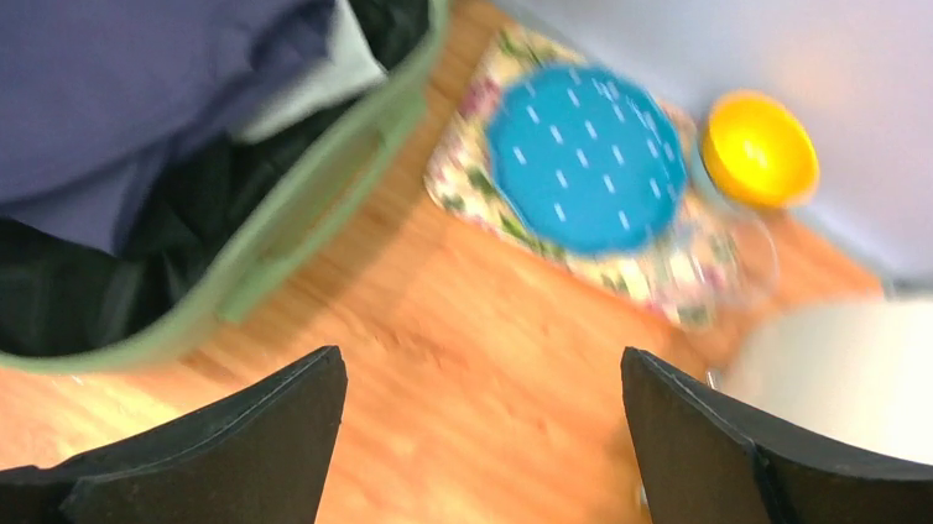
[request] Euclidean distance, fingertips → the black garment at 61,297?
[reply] 13.2 inches
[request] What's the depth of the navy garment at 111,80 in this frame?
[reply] 12.0 inches
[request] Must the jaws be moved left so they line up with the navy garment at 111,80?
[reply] yes
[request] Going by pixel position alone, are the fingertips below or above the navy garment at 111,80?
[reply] below
